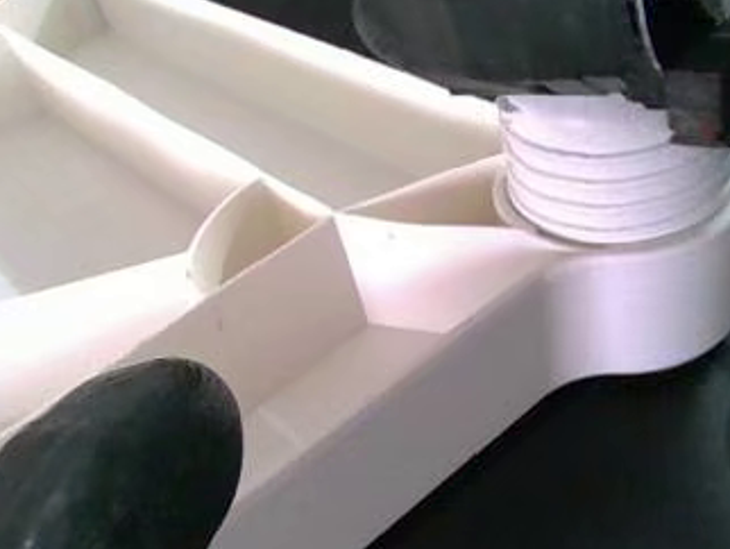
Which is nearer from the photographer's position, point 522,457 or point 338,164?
point 522,457

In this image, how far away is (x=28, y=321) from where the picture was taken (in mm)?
187

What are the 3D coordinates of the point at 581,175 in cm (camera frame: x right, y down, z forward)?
(3.7, -1.7, 16.1)

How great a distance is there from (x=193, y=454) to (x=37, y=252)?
19.2cm

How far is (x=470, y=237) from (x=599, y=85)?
4.6 cm

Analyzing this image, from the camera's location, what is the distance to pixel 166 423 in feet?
0.257

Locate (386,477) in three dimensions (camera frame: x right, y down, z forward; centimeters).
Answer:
(0.4, 3.7, 17.0)

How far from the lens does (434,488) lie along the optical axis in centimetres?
18.0

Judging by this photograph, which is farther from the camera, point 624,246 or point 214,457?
point 624,246

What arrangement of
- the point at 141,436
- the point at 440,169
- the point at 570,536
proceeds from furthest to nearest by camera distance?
the point at 440,169 → the point at 570,536 → the point at 141,436

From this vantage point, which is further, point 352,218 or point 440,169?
point 440,169

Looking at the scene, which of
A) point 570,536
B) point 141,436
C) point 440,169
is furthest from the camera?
point 440,169

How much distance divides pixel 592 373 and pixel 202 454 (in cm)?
11.8

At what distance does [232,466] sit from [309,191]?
16.2 centimetres

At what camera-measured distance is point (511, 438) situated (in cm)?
18.7

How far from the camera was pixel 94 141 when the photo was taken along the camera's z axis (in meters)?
0.289

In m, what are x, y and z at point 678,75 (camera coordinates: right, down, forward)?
(0.038, -0.024, 0.115)

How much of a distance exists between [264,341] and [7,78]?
189mm

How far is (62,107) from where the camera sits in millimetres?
300

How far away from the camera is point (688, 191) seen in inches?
6.31

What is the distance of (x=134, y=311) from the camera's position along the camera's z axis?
0.608 feet

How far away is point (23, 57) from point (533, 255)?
203 millimetres

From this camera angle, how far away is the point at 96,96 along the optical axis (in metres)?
0.267
